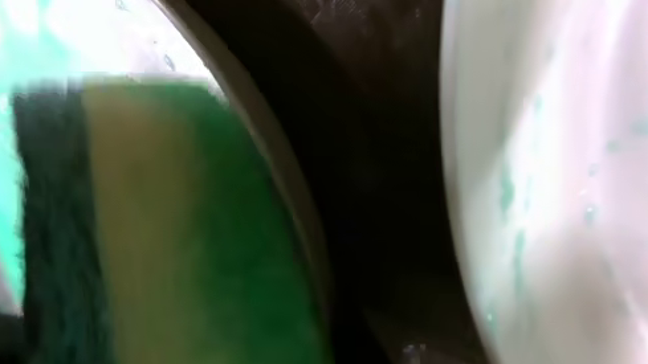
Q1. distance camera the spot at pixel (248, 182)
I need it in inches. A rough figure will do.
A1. Around 3 inches

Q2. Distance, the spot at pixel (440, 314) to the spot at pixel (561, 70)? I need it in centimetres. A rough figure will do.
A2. Around 5 centimetres

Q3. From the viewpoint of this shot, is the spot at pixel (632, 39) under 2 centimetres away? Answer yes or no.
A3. No

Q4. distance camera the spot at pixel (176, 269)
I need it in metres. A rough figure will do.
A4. Around 0.07 metres

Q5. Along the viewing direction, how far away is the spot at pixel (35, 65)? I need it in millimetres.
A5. Around 128 millimetres

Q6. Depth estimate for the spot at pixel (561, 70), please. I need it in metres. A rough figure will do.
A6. Around 0.06 metres

